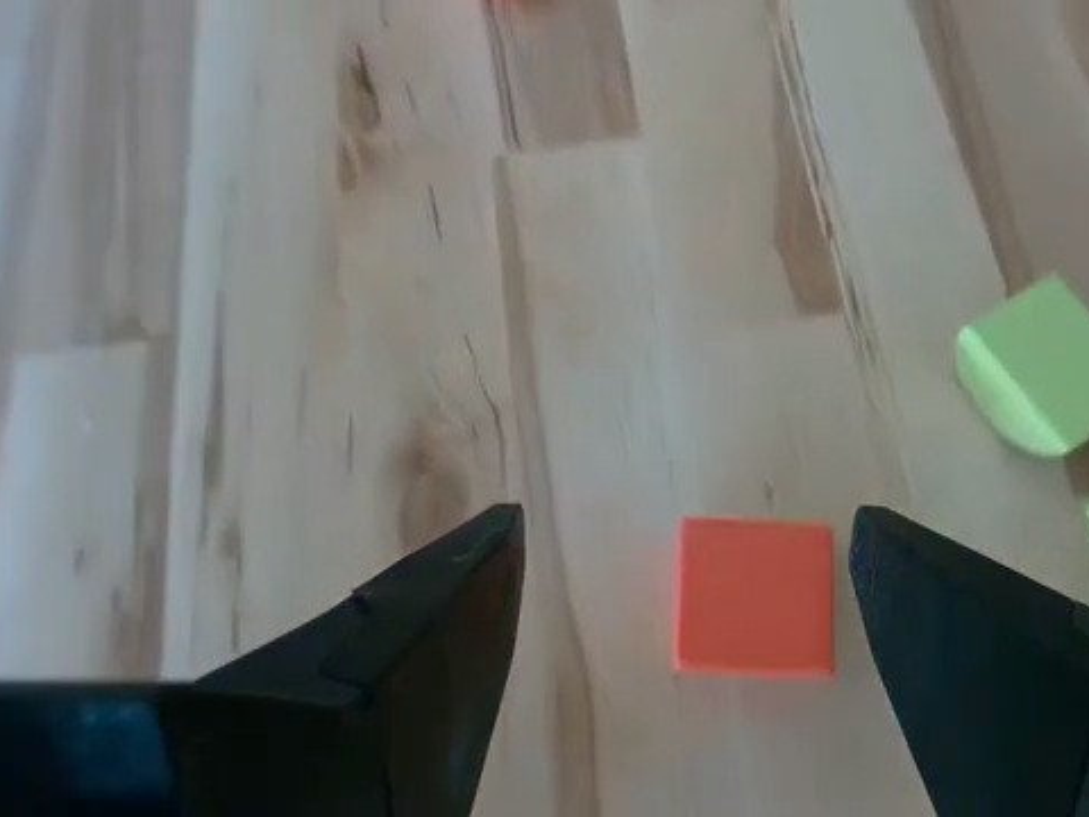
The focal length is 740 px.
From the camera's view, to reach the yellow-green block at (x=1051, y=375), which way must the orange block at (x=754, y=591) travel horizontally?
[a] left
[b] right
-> b
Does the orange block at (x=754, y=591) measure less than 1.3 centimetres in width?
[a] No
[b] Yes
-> a
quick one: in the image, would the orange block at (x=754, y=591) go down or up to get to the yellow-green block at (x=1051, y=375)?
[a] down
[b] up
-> b
